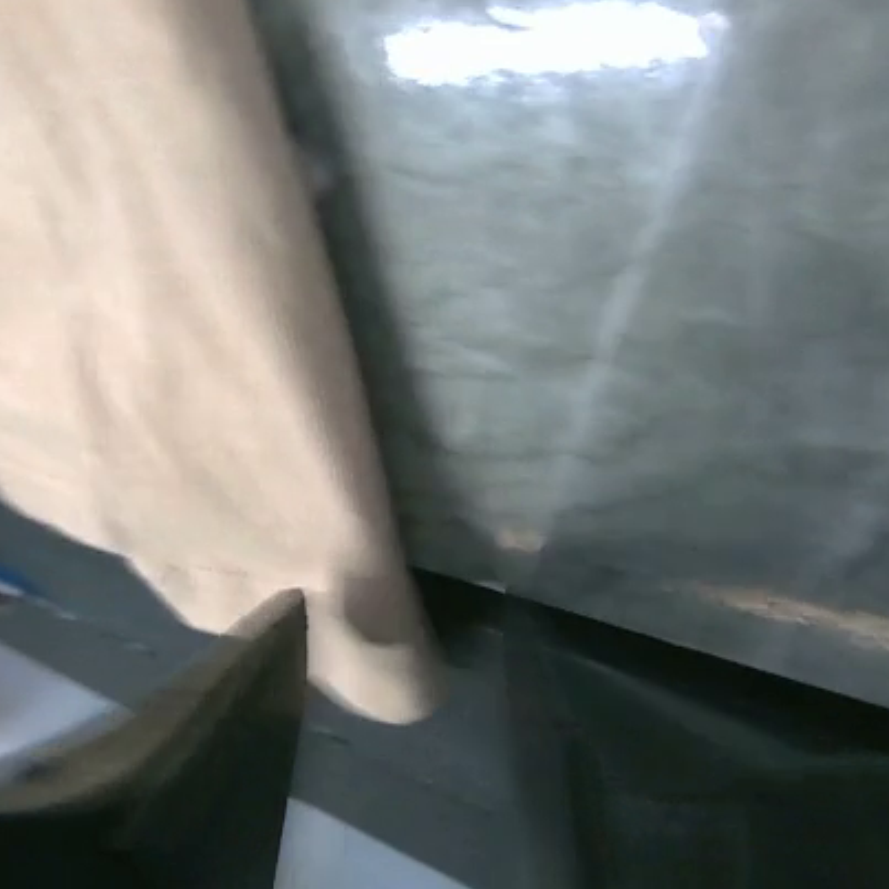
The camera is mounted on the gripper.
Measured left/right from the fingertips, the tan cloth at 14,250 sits 2.9 inches to the left.
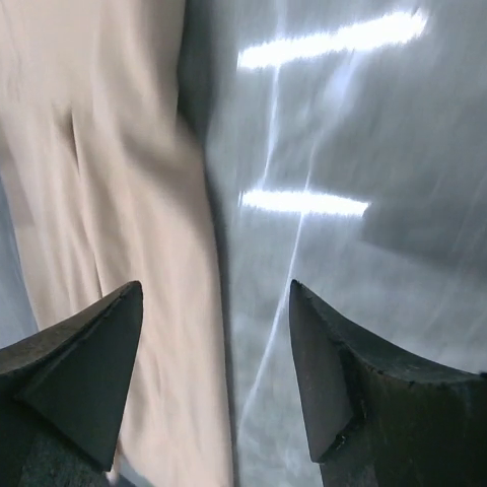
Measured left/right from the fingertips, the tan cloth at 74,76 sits 3.2 inches to the left.
